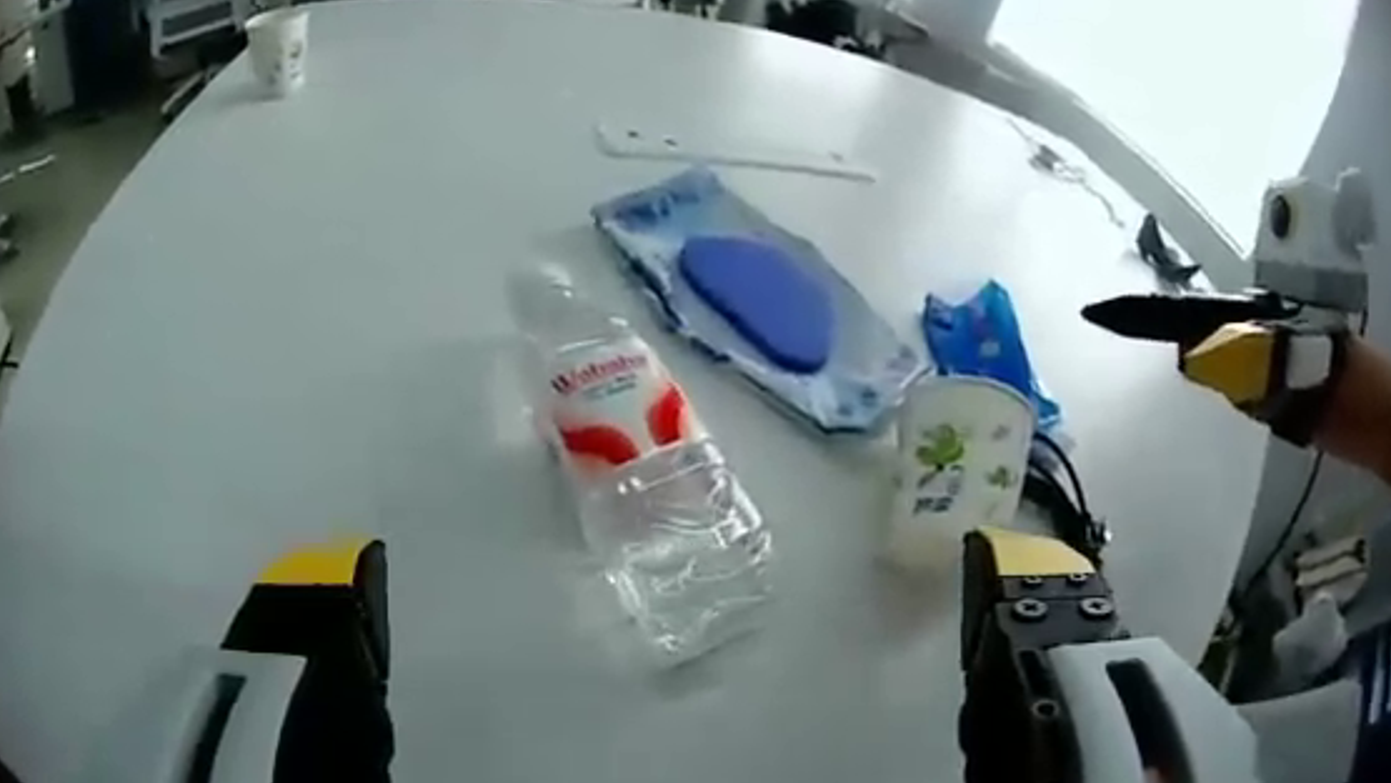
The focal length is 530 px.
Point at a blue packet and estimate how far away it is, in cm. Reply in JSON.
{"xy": [986, 336], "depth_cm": 32.8}
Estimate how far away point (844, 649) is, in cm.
18.1
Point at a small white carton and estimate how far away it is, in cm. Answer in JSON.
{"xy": [956, 469], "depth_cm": 19.1}
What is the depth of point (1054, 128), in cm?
179.9
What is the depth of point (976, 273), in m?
0.437
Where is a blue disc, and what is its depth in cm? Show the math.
Location: (759, 298)
Edge pixels: (699, 236), (829, 353)
Size in pixels = sqrt((829 - 699)^2 + (353 - 236)^2) = 175 px
Actual size ≈ 10.9 cm
Distance = focal length * actual size / size in pixels = 530 * 10.9 / 175 = 33.0 cm
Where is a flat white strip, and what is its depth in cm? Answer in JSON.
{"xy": [736, 153], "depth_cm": 47.3}
